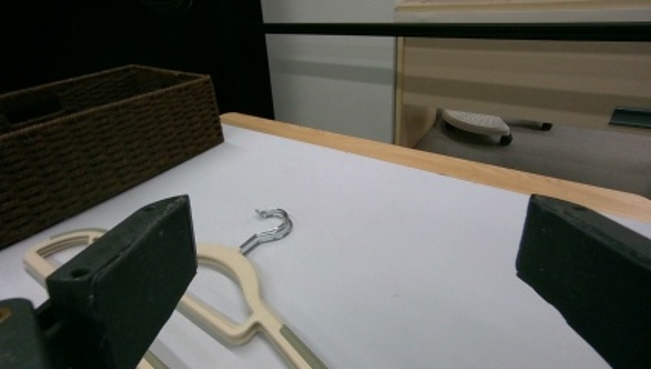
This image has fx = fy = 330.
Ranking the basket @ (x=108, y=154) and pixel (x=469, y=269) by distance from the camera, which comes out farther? basket @ (x=108, y=154)
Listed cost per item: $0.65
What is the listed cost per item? $0.65
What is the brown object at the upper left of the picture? A woven basket
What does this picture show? A cream clothes hanger with a metal hook lies on a white tabletop near a brown woven basket, with dark gripper fingers in the foreground.
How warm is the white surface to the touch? Can't tell from the photo
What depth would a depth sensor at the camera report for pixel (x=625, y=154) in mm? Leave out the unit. 1618
